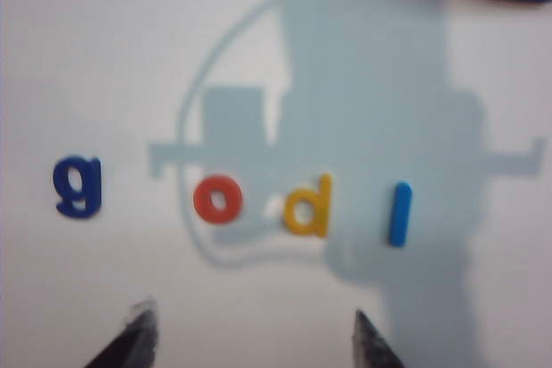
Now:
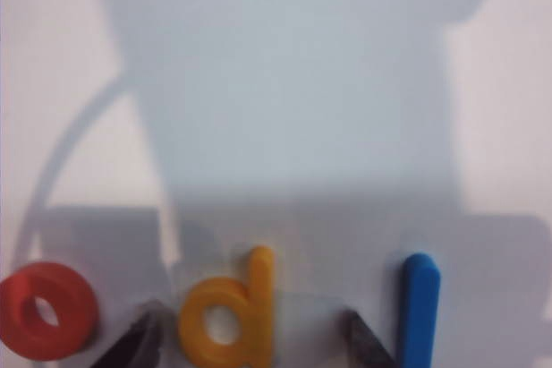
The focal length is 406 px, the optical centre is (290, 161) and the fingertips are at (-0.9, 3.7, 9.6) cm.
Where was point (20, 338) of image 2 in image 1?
[205, 211]
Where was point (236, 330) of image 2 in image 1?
[311, 215]
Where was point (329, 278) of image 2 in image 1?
[358, 191]
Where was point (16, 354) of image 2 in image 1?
[202, 219]
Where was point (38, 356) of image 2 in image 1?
[213, 221]
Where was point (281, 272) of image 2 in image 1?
[335, 188]
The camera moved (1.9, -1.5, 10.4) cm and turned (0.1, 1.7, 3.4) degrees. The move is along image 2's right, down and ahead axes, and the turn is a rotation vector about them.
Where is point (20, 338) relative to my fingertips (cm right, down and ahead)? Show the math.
Match in image 1: (205, 211)
Lens distortion: small
Without the rotation = (205, 211) rotated by (-0.1, -1.7, -3.4) degrees = (195, 217)
Parallax in x = 195 - 20 = 175 px
Pixels from centre = 195 - 290 = -95 px
Depth = (focal length * move right - pixels from centre * move ahead) / parallax = (406 * 1.9 - (-95) * 10.4) / 175 = (771.4 - (-988)) / 175 = 1759.4 / 175 = 10.1 cm
Right of the camera = (x - centre x) * depth / focal length = (20 - 290) * 10.1 / 406 = -6.7 cm
Down from the camera = (y - centre y) * depth / focal length = (338 - 161) * 10.1 / 406 = 4.4 cm
Offset = (right, down, depth) - fingertips = (-6.7, 4.4, 10.1) - (-0.9, 3.7, 9.6) = (-5.8, 0.7, 0.5) cm
Is that point where the fingertips would close? no
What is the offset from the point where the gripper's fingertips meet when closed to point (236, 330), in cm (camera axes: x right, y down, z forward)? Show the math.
Match in image 1: (311, 215)
Lens distortion: small
Without the rotation = (311, 215) rotated by (-0.1, -1.7, -3.4) degrees = (302, 215)
Parallax in y = 215 - 330 = -115 px
Pixels from centre = 215 - 161 = 54 px
Depth = (focal length * move down - pixels from centre * move ahead) / parallax = (406 * (-1.5) - 54 * 10.4) / (-115) = (-609 - 561.6) / (-115) = -1170.6 / (-115) = 10.2 cm
Right of the camera = (x - centre x) * depth / focal length = (236 - 290) * 10.2 / 406 = -1.4 cm
Down from the camera = (y - centre y) * depth / focal length = (330 - 161) * 10.2 / 406 = 4.2 cm
Offset = (right, down, depth) - fingertips = (-1.4, 4.2, 10.2) - (-0.9, 3.7, 9.6) = (-0.5, 0.5, 0.6) cm
Is that point where the fingertips would close? yes
